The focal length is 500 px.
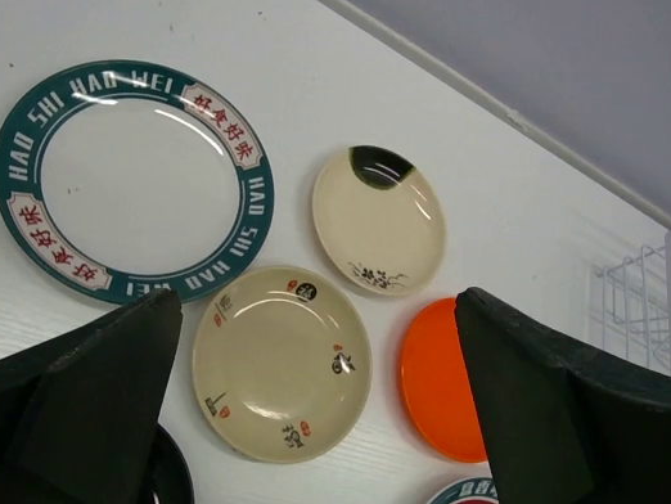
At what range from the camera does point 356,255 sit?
0.464m

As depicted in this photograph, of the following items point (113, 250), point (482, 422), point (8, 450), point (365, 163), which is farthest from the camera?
point (365, 163)

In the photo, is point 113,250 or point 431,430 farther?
point 431,430

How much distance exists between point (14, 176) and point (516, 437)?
1.161ft

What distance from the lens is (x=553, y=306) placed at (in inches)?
22.77

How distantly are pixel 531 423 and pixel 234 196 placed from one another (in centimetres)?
35.9

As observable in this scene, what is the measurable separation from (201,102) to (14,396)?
379mm

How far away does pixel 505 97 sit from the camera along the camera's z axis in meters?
0.661

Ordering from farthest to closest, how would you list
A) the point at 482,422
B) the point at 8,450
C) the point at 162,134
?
the point at 162,134
the point at 482,422
the point at 8,450

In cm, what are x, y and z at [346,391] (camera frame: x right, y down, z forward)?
(0.9, 11.5, 41.8)

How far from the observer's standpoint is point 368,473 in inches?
16.17

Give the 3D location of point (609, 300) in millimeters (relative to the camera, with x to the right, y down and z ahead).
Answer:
(349, 61, 635)

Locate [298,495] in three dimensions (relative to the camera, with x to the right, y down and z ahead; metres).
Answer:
(-0.028, 0.183, 0.379)

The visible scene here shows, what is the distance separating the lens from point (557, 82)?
2.040 feet

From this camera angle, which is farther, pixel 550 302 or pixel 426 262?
pixel 550 302

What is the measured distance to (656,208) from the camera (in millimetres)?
766

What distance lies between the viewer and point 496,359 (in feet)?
0.382

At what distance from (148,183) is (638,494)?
1.266 feet

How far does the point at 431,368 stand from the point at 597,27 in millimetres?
414

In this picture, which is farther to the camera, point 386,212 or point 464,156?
point 464,156

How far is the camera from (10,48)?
37.2 cm

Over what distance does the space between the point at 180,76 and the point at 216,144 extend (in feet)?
0.201

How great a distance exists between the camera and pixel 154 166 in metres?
0.398
